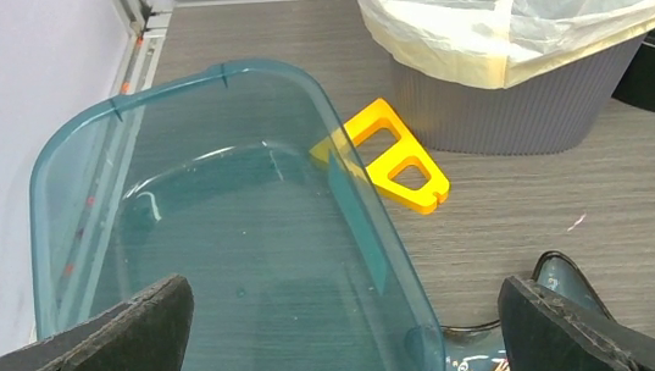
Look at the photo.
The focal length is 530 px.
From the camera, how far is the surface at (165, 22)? 68.0 cm
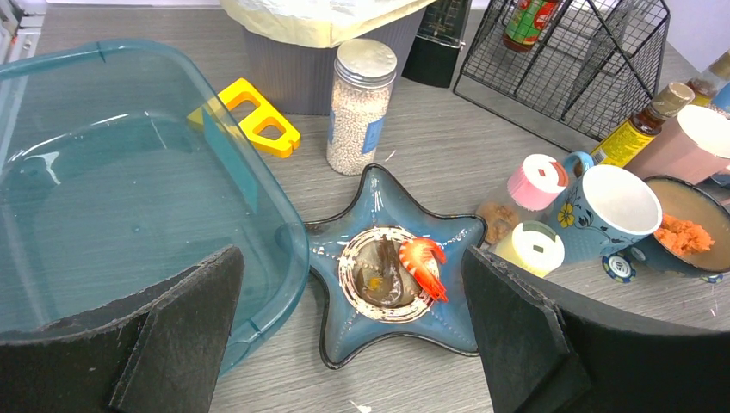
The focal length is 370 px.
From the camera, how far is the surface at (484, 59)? 61.8 cm
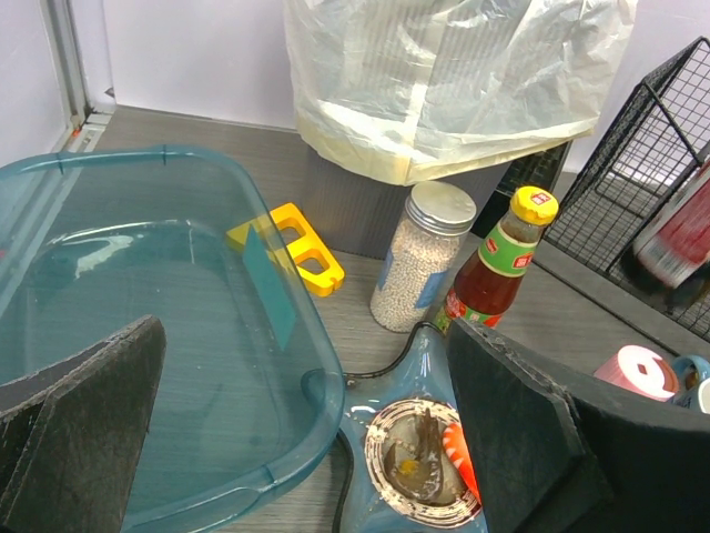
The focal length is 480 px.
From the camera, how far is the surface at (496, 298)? 41.1 cm
